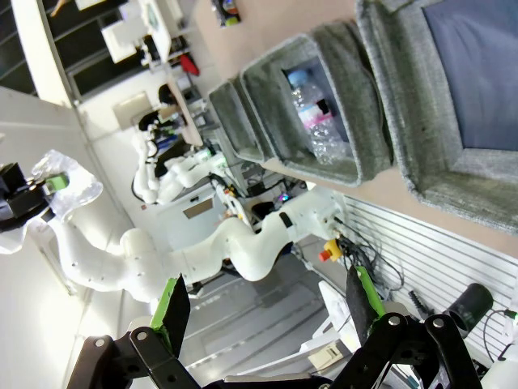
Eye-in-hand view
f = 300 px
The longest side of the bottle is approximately 17 cm.
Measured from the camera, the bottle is 48 cm away.
